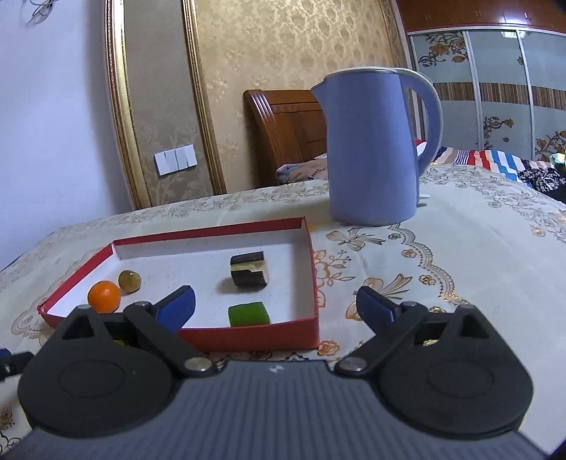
How far back from the lens is the dark striped block seen at (249, 268) in millimetres? Tell me briefly.
Answer:
Its depth is about 259 mm.
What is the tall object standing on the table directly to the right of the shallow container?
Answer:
A blue kettle
How far is the blue kettle seen at (371, 149) away from the dark striped block seen at (249, 268) in millimetres? Tell me briefly.
Answer:
It comes to 232 mm.
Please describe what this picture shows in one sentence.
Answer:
A black gripper with blue parts is positioned before a table with a patterned covering, on which stand a blue kettle and a red-edged white tray holding several small objects, with a wooden headboard and a wardrobe in the background.
Taking depth into account, what's the distance between the point at (205, 59) and the small brownish fruit seen at (130, 281) in millimetres? Tell me briefly.
Answer:
Estimated: 1127 mm.
Which is the far one, the small brownish fruit seen at (130, 281) or the green cube seen at (248, 314)? Tell me briefly.
Answer:
I think the small brownish fruit.
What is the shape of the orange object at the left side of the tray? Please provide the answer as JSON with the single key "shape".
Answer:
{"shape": "round"}
